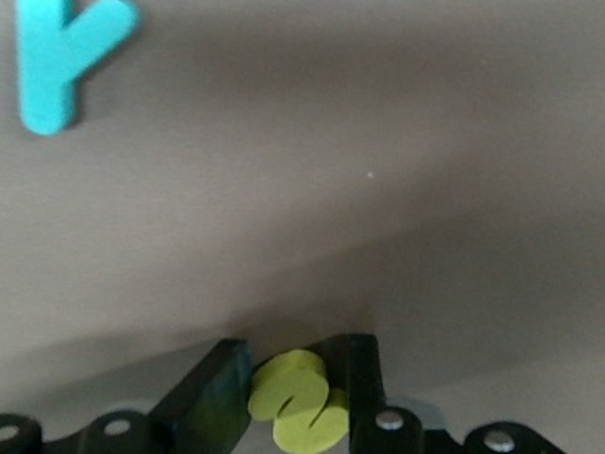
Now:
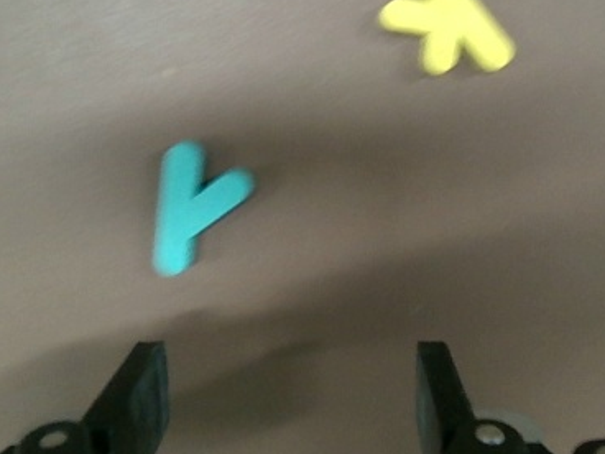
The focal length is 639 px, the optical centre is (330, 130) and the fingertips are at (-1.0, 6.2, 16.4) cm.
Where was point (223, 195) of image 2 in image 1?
[101, 31]
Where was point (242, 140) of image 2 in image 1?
out of view
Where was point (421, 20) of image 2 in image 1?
out of view
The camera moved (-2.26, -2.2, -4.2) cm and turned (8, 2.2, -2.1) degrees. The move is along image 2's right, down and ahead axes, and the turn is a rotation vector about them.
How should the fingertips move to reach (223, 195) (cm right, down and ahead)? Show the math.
Match in image 1: (101, 31)
Lens distortion: small
Corrected for the turn = (101, 31) rotated by (-8, -2.2, 2.1) degrees = (78, 111)
Parallax in x = 78 - 223 = -145 px
Pixels from centre = 78 - 330 = -252 px
Depth = (focal length * move right - pixels from centre * move ahead) / parallax = (639 * (-2.26) - (-252) * (-4.2)) / (-145) = (-1444.14 - 1058.4) / (-145) = -2502.54 / (-145) = 17.3 cm
Right of the camera = (x - centre x) * depth / focal length = (223 - 330) * 17.3 / 639 = -2.9 cm
Down from the camera = (y - centre y) * depth / focal length = (195 - 130) * 17.3 / 639 = 1.8 cm
Offset = (right, down, depth) - fingertips = (-2.9, 1.8, 17.3) - (-1.0, 6.2, 16.4) = (-1.9, -4.4, 0.9) cm
Is that point where the fingertips would close? no
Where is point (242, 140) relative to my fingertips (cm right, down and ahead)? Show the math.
Match in image 1: out of view, so can't triangulate
Estimated depth ~ 17.6 cm
Right of the camera = (x - centre x) * depth / focal length = (242 - 330) * 17.6 / 639 = -2.4 cm
Down from the camera = (y - centre y) * depth / focal length = (140 - 130) * 17.6 / 639 = 0.3 cm
Offset = (right, down, depth) - fingertips = (-2.4, 0.3, 17.6) - (-1.0, 6.2, 16.4) = (-1.4, -5.9, 1.2) cm
Is that point where the fingertips would close? no
